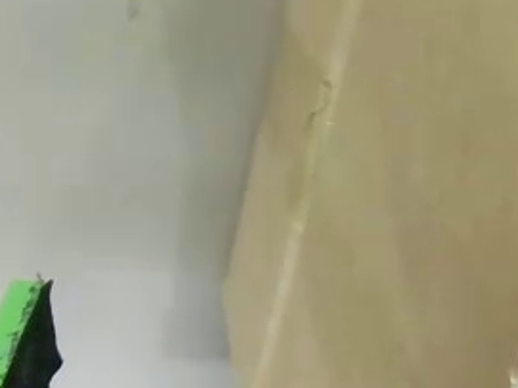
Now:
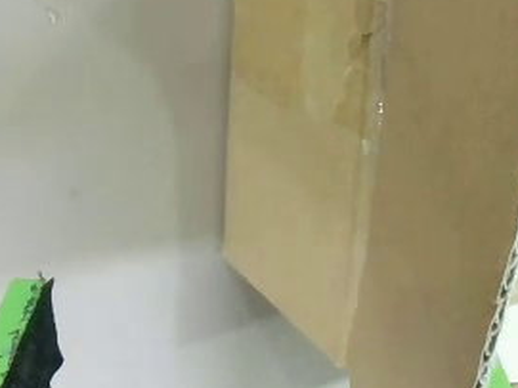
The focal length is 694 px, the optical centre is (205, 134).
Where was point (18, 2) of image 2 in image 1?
[98, 22]
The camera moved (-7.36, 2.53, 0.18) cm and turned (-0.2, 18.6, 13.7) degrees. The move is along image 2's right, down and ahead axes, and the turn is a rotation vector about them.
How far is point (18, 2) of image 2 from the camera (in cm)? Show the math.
In image 1: (98, 22)
Lens distortion: too large to triangulate
Depth by eye ≈ 26.0 cm
